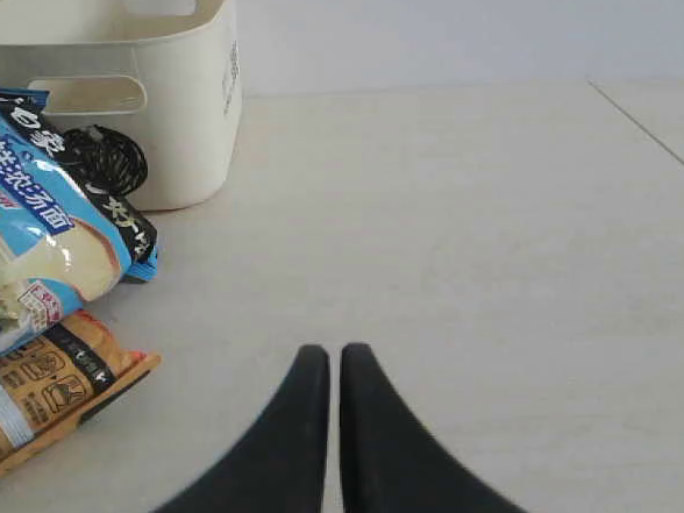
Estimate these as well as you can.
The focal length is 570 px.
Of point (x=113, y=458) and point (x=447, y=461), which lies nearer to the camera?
point (x=447, y=461)
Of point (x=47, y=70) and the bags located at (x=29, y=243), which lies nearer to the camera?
the bags located at (x=29, y=243)
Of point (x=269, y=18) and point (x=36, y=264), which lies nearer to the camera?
point (x=36, y=264)
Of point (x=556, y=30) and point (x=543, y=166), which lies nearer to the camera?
point (x=543, y=166)
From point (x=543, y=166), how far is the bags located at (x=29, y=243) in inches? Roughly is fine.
16 inches
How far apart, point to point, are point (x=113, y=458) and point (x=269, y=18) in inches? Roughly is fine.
18 inches
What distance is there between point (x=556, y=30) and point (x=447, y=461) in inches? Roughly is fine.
26 inches
